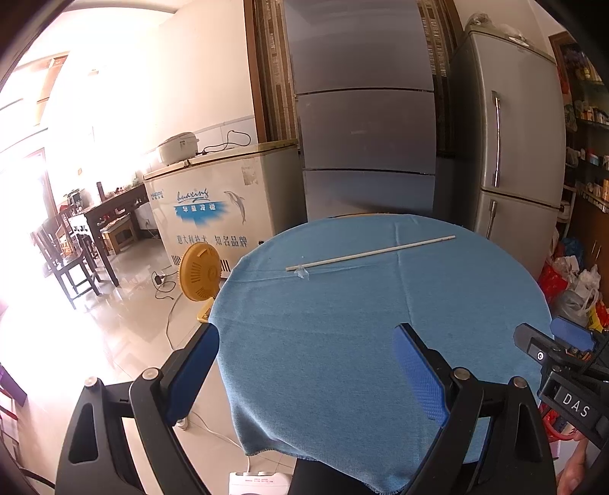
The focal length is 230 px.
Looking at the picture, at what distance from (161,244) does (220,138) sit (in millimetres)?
1594

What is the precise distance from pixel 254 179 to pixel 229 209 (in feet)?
0.848

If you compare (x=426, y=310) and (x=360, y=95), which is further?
(x=360, y=95)

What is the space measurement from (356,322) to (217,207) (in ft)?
3.786

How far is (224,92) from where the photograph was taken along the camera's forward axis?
1478 millimetres

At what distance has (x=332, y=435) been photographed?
246 mm

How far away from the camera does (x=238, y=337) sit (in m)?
0.418

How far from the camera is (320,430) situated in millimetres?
255

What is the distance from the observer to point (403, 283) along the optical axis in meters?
0.507

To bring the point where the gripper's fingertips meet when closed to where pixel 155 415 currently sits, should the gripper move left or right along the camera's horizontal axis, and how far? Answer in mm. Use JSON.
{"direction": "left", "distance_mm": 47}

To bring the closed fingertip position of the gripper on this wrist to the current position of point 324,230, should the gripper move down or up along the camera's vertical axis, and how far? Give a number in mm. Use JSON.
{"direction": "up", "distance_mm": 138}

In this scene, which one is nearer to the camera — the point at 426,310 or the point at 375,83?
the point at 426,310

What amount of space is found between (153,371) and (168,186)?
63.64 inches

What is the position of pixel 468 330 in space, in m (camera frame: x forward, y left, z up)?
(0.354, -0.315, -0.134)

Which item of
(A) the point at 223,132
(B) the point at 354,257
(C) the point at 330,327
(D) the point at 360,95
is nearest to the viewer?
(C) the point at 330,327

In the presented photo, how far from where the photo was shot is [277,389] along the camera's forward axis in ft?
1.041

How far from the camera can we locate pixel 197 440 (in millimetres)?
696

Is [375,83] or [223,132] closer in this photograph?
[375,83]

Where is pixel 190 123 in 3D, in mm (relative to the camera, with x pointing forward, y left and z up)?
(1702, 1056, 1267)

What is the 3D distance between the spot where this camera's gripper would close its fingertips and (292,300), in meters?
0.376

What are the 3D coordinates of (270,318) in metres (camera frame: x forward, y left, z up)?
(0.461, 0.068, -0.116)

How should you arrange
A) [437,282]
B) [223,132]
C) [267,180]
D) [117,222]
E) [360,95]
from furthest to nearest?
[117,222]
[223,132]
[267,180]
[360,95]
[437,282]

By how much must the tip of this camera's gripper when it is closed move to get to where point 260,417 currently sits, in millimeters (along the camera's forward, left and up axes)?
(149, 63, -192)

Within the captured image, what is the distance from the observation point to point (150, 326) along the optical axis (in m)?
1.311

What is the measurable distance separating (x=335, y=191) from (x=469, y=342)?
804 mm

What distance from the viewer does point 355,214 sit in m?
1.001

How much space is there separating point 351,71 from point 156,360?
1724 mm
